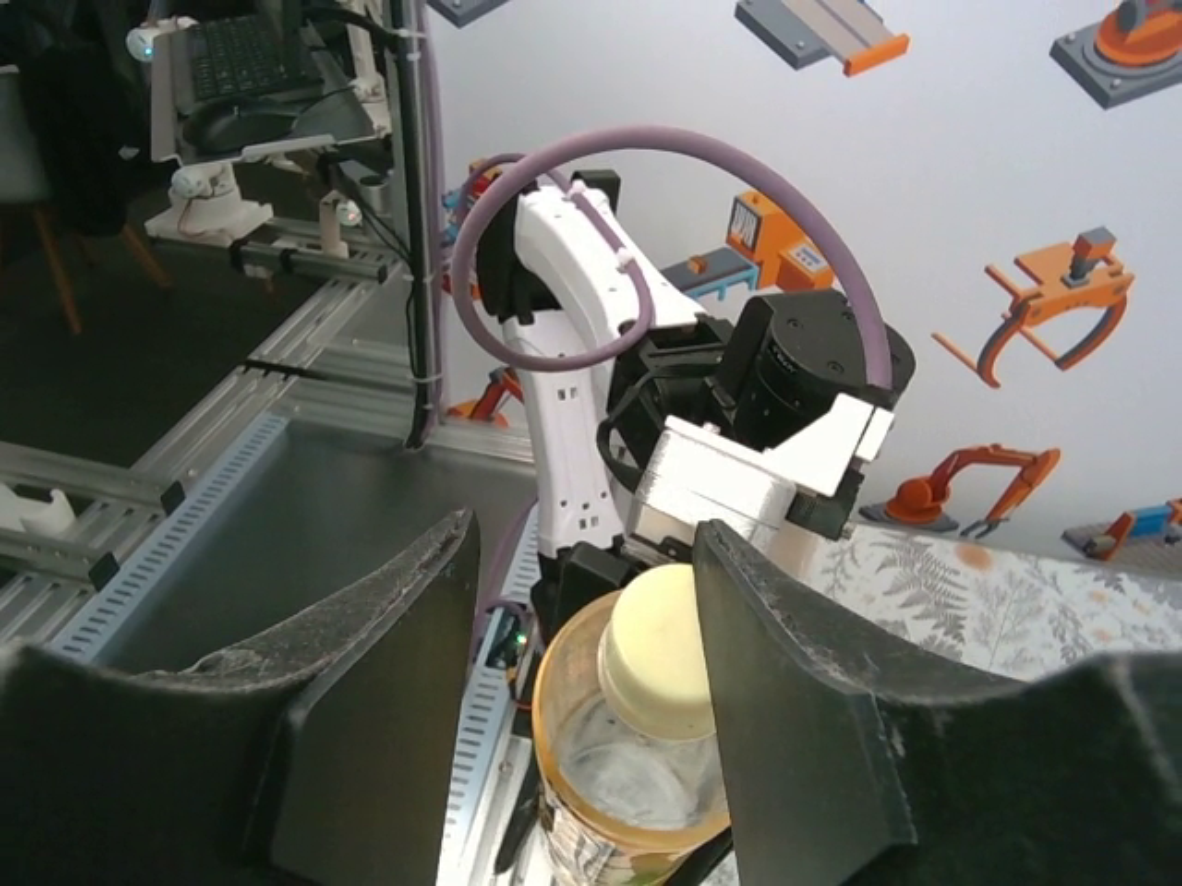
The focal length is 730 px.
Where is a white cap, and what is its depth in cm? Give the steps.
Position in the image: (654, 683)
Edge pixels: (639, 576), (662, 739)
Size in pixels = √((662 - 639)² + (739 - 576)²) = 165 px
Actual size ≈ 3.2 cm
Depth = focal length × actual size / size in pixels = 730 × 3.2 / 165 = 14.2 cm
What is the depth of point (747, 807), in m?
0.098
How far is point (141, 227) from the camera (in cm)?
253.4
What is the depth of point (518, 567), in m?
0.765
